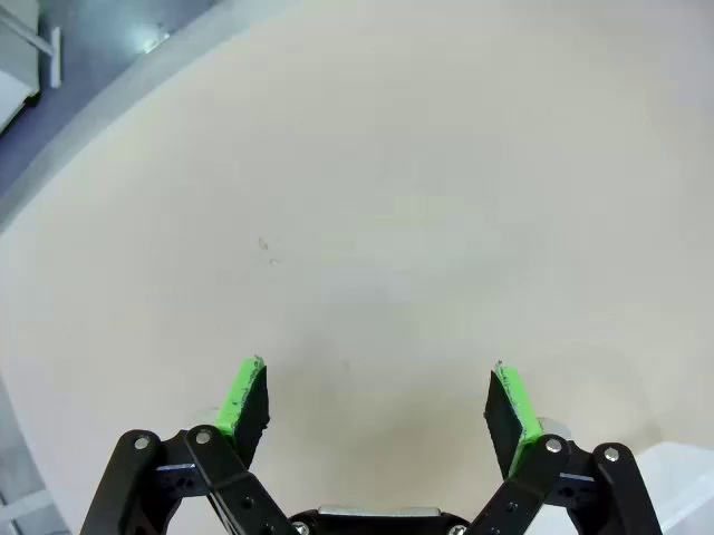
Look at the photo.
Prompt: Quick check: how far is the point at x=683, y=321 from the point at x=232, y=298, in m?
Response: Roughly 0.305 m.

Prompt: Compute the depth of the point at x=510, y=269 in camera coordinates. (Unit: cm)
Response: About 23.1 cm.

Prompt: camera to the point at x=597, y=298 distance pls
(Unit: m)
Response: Around 0.221 m.

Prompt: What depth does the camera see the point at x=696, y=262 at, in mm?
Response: Maybe 210 mm.

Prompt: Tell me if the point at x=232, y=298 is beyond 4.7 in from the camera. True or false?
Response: True

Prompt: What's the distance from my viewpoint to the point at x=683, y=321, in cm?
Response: The depth is 20.9 cm.

